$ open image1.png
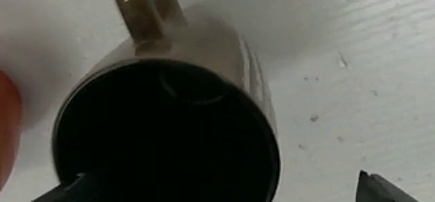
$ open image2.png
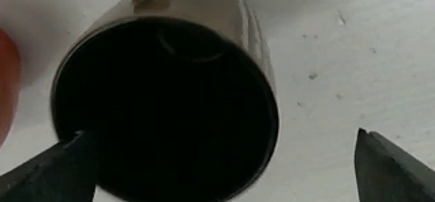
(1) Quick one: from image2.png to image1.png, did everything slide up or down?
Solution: Down
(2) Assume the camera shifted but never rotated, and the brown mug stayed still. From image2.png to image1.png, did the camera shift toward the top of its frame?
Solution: Yes
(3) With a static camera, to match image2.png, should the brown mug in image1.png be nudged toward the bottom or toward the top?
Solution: Toward the top
